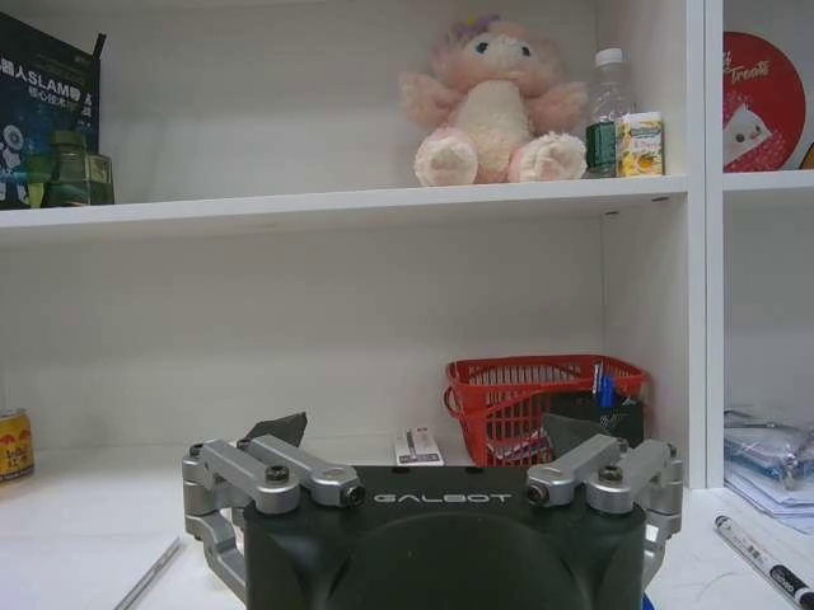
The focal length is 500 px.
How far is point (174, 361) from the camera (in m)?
0.785
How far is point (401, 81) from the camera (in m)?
0.646
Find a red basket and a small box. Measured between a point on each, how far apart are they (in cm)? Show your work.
Red basket: at (499, 397), depth ≈ 60.8 cm
Small box: at (416, 447), depth ≈ 66.5 cm
Difference in the image plane ≈ 12.6 cm
Depth difference = 66.5 - 60.8 = 5.7 cm
Distance = sqrt(difference in the image plane^2 + depth difference^2) = sqrt(12.6^2 + 5.7^2) = 13.8 cm
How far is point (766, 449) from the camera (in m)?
0.530
